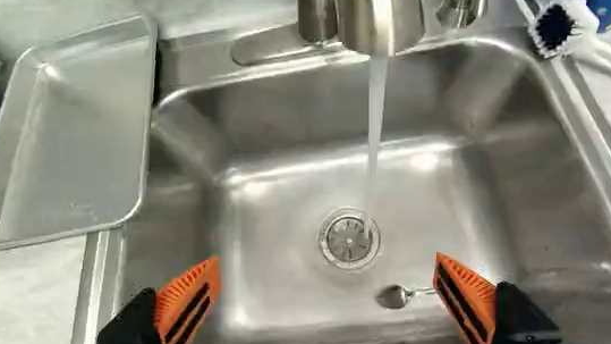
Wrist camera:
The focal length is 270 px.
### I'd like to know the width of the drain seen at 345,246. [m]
The span of the drain seen at 345,246 from edge to edge is 0.112 m.

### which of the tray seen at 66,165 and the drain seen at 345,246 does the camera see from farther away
In terms of distance to the camera, between the tray seen at 66,165 and the drain seen at 345,246 the larger belongs to the drain.

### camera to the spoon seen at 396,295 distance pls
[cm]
The spoon seen at 396,295 lies at roughly 46.4 cm from the camera.

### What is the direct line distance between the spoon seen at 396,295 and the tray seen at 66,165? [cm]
Straight-line distance, the spoon seen at 396,295 to the tray seen at 66,165: 51.7 cm.

